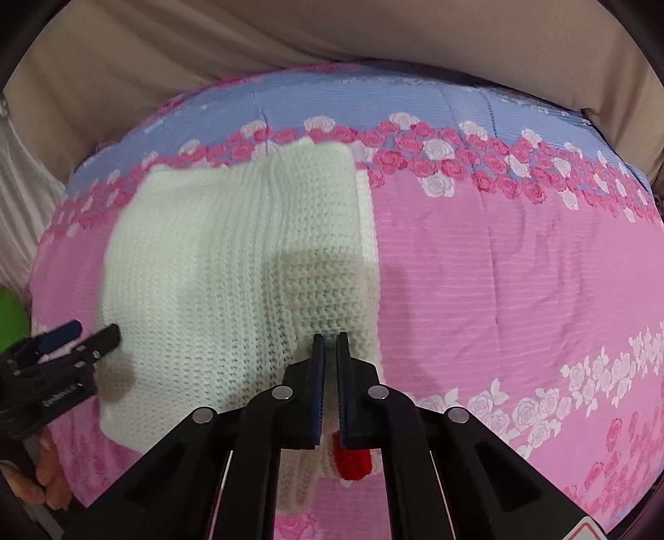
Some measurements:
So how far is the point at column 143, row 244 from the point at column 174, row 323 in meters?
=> approx. 0.078 m
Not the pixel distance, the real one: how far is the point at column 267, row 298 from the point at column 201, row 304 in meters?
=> approx. 0.046 m
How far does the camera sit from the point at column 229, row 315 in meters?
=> approx. 0.142 m
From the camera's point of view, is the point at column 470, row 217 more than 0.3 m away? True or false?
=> false
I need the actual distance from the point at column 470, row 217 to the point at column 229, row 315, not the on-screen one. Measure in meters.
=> approx. 0.208 m
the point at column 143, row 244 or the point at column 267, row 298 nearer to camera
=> the point at column 267, row 298
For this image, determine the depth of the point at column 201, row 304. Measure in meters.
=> approx. 0.146 m
